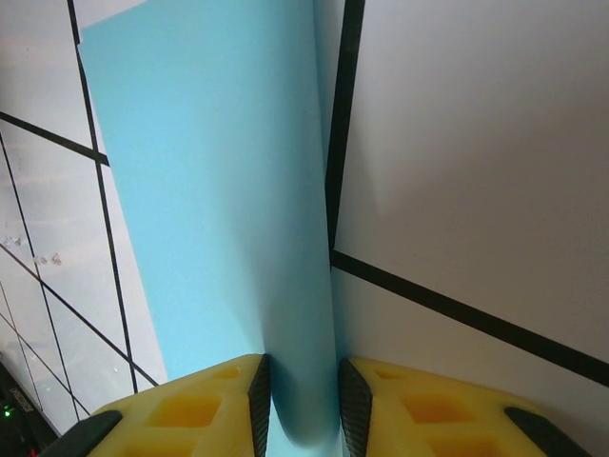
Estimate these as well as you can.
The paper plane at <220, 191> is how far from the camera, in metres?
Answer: 0.096 metres
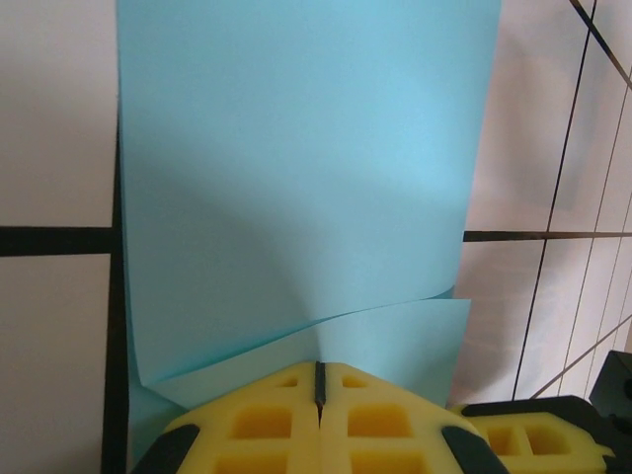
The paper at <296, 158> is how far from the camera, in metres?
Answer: 0.079 metres
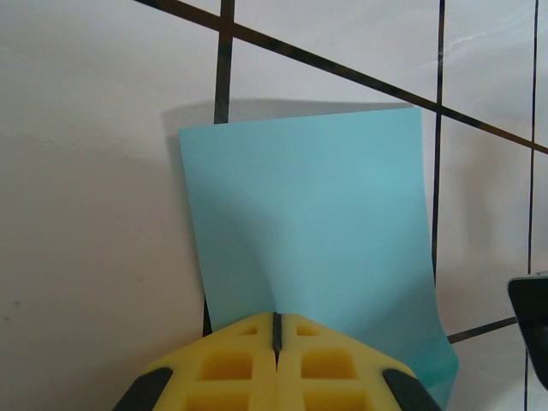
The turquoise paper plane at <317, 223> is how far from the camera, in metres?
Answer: 0.106 metres
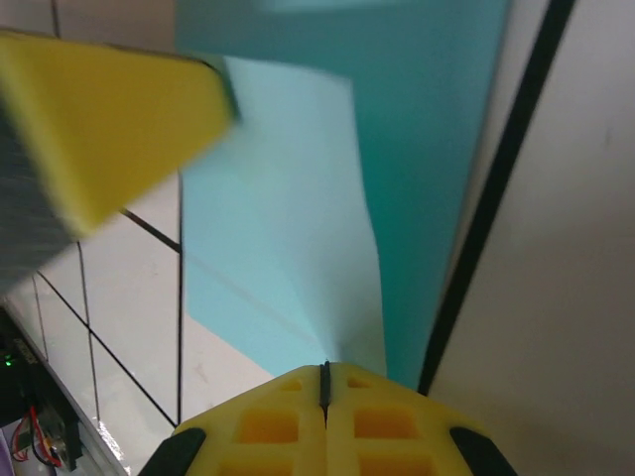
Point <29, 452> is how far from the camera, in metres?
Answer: 0.374 metres
